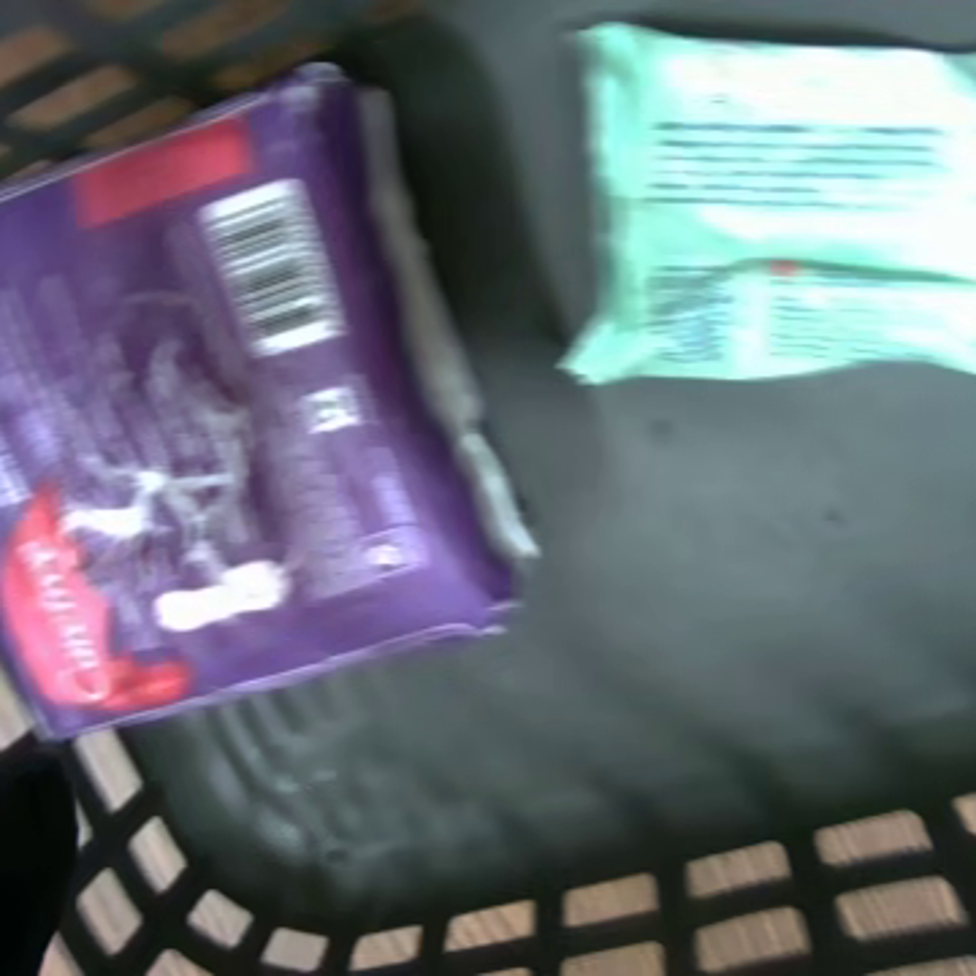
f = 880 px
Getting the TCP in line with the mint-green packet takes 0.080 m to the right and 0.045 m up.
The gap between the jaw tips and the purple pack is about 0.127 m.
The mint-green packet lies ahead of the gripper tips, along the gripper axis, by 0.129 m.
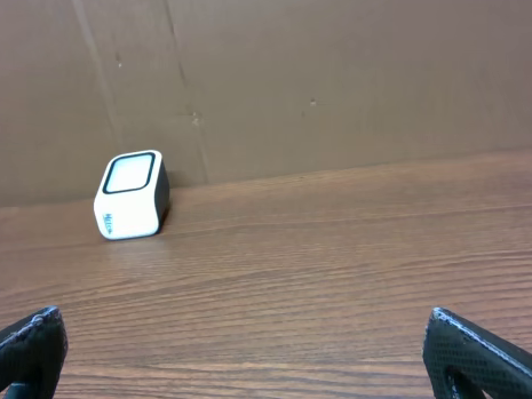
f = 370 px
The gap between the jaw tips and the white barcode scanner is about 0.445 m.
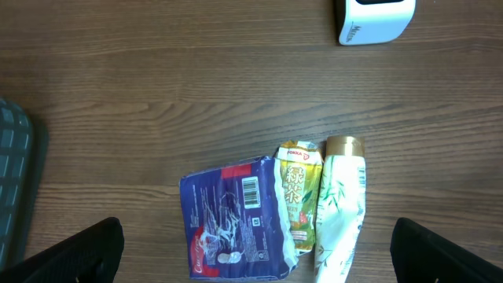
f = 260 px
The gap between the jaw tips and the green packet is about 0.242 m.
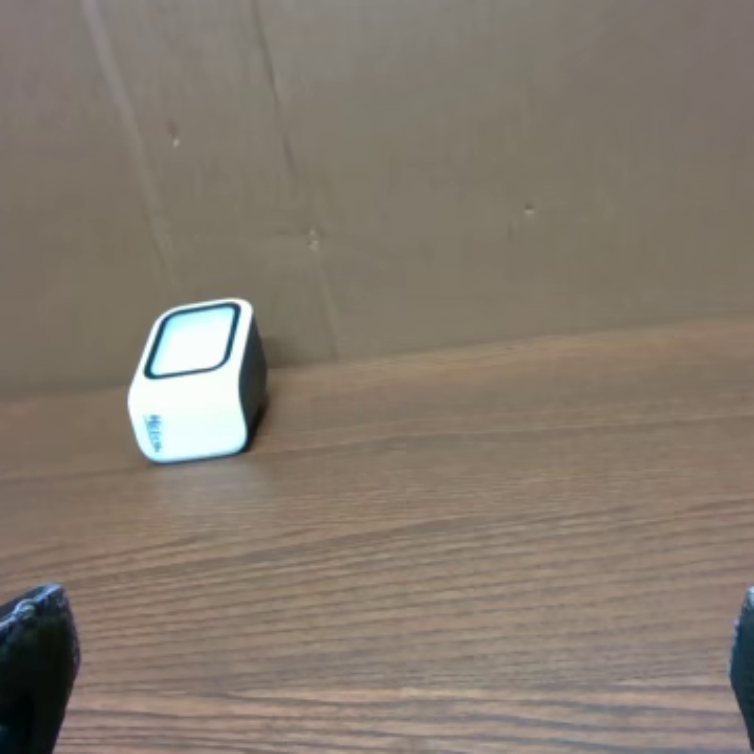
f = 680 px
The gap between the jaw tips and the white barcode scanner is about 0.444 m.
